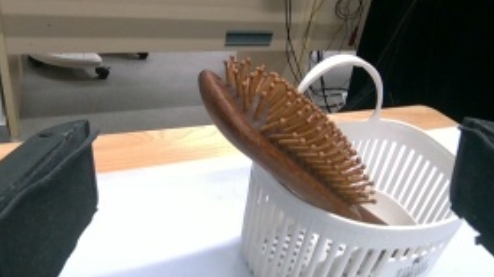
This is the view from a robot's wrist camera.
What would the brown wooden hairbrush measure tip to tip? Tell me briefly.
Roughly 121 millimetres.
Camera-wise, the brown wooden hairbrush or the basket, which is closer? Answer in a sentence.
The brown wooden hairbrush sits closer.
